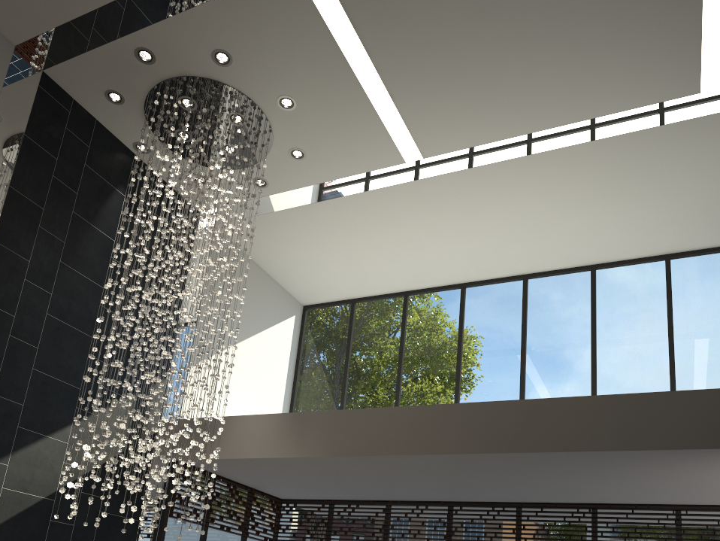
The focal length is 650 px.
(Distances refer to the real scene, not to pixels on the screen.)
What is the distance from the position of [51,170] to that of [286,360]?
14.2 feet

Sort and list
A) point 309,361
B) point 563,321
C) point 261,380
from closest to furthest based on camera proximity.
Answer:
point 563,321 < point 261,380 < point 309,361

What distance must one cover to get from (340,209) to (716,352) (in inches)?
185

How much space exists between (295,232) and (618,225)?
12.9 feet

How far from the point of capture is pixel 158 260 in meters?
6.11

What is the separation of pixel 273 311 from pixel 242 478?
108 inches

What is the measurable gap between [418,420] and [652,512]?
3061 mm

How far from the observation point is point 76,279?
656cm

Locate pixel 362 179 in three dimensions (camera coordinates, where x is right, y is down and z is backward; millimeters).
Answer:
(28, -975, -7680)

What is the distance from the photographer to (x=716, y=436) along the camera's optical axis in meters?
4.94

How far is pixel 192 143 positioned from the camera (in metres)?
6.89

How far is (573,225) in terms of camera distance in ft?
26.3

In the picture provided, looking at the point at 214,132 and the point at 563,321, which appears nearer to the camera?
the point at 214,132

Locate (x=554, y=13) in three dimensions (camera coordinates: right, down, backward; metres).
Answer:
(1.52, -1.94, -5.72)

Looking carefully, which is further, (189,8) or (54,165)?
(54,165)

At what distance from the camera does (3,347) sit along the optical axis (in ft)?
18.6

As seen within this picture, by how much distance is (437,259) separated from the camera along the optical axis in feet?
29.4

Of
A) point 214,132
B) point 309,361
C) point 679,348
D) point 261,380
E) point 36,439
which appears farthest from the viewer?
point 309,361

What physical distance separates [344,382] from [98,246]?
401cm

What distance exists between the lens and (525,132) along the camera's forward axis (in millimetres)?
6823

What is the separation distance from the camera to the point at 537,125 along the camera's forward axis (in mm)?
6731

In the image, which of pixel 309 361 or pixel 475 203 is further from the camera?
pixel 309 361

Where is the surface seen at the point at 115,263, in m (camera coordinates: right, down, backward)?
(-2.19, -0.05, -5.95)
